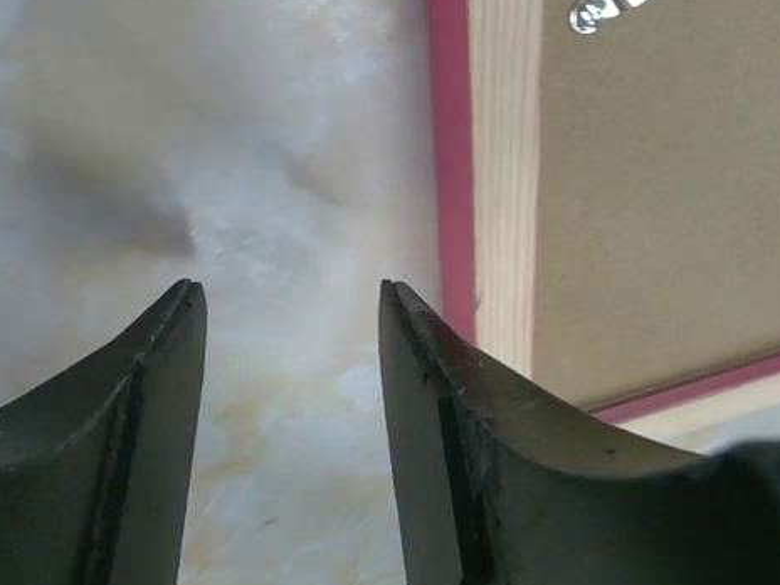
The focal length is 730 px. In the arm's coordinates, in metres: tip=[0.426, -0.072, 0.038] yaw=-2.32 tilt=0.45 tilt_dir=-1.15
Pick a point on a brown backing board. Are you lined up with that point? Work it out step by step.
Brown backing board: at (767, 115)
Spot straight below the gripper: (276, 255)
Error right in the image ≈ 0.126 m
Error up in the image ≈ 0.024 m
Image right, in the arm's axes = (cos(yaw), sin(yaw)) = (cos(-2.32), sin(-2.32)) = (-0.681, -0.732)
Image up, in the arm's axes = (-sin(yaw), cos(yaw)) = (0.732, -0.681)
Move = error right · image right + error up · image up = 0.126 · (-0.681, -0.732) + 0.024 · (0.732, -0.681) = (-0.068, -0.109) m
Goal = tip + move = (0.426, -0.072) + (-0.068, -0.109) = (0.358, -0.181) m
Length of the move = √((-0.068)² + (-0.109)²) = 0.128 m
Lined up (within 0.02 m)? 0.128 ≥ 0.02, so no
